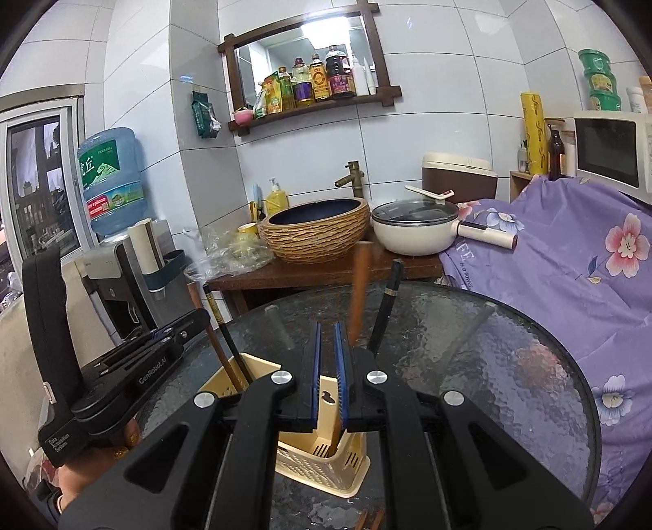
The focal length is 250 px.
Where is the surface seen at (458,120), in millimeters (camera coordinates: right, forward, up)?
(578, 848, 621)

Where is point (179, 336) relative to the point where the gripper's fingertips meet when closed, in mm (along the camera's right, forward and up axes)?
(-107, 25, -16)

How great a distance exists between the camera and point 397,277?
15.8 cm

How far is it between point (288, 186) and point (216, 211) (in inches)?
13.94

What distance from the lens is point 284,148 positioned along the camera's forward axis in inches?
41.11

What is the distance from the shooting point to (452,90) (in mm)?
793

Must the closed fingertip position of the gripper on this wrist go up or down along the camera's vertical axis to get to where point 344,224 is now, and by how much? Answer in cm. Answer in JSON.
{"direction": "up", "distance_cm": 15.4}

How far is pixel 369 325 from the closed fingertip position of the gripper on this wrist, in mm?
380

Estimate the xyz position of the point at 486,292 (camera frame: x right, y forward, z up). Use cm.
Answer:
(42.6, 56.4, -7.8)

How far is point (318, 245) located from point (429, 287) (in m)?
0.35

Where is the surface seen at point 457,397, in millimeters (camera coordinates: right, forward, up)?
(42, 64, -43)

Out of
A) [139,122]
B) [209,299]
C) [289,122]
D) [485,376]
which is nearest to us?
[209,299]

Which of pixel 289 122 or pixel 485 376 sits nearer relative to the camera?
pixel 485 376

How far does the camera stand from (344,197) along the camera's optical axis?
1091mm

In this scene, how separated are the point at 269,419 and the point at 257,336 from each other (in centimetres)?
49.0

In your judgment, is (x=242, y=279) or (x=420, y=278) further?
(x=242, y=279)

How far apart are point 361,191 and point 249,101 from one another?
2.290 ft

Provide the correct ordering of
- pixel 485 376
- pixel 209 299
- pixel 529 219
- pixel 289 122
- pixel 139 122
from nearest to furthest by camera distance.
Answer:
pixel 209 299 → pixel 485 376 → pixel 529 219 → pixel 139 122 → pixel 289 122

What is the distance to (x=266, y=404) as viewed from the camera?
67 millimetres

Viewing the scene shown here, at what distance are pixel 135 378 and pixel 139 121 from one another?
1.08 meters

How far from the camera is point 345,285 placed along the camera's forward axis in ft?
2.14

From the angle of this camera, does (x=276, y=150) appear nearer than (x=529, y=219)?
No

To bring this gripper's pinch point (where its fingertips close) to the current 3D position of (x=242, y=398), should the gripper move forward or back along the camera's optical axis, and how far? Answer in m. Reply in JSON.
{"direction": "back", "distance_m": 0.060}

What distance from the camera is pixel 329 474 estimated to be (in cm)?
14.5

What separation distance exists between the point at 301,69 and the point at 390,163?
0.56m

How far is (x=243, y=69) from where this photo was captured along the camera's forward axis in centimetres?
89.9

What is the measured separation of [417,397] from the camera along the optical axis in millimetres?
70
